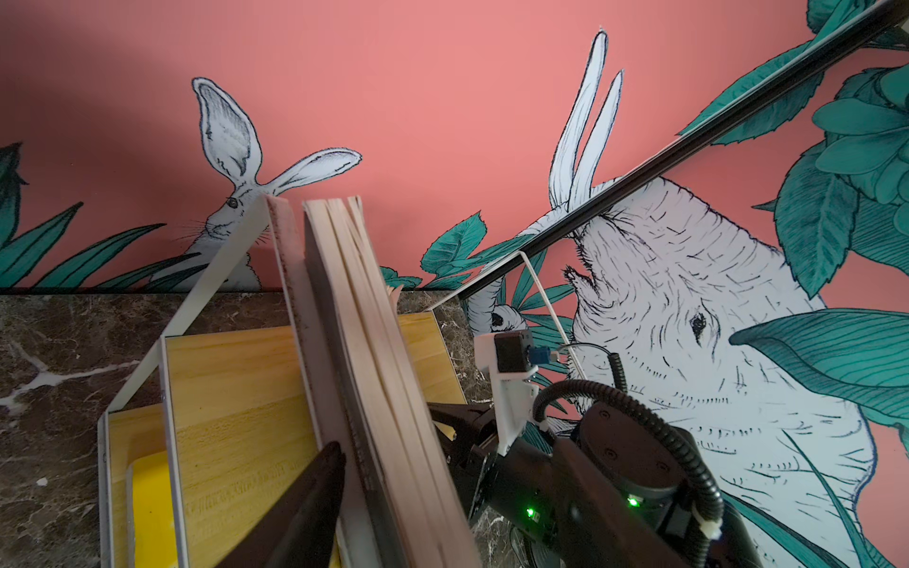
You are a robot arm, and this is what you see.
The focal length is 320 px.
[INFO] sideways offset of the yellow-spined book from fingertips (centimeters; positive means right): -26
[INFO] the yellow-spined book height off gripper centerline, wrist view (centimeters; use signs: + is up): -21
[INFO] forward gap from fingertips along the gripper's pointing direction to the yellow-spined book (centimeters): 10
